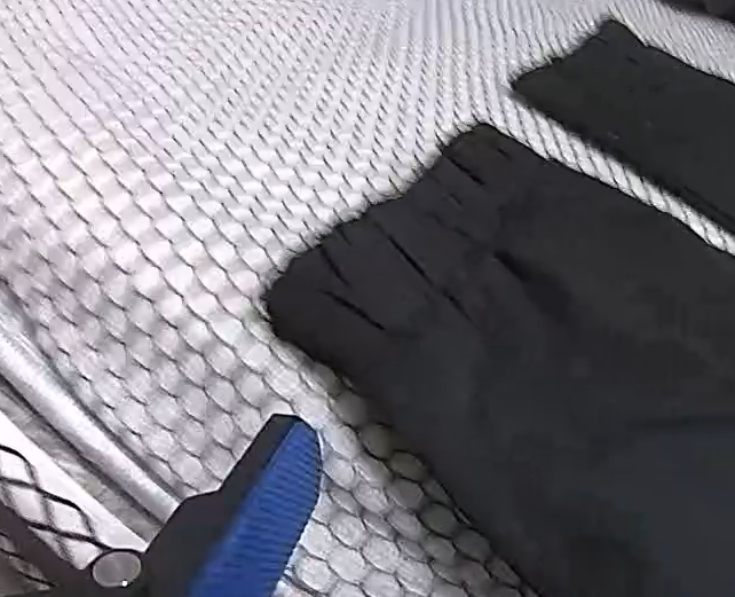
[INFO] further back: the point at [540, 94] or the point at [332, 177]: point at [540, 94]
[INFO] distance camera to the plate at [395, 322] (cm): Can't see any plate
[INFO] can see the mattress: True
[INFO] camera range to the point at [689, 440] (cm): 19.6
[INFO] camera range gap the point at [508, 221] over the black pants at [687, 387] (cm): 4.5
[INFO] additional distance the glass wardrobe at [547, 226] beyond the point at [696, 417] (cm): Not found
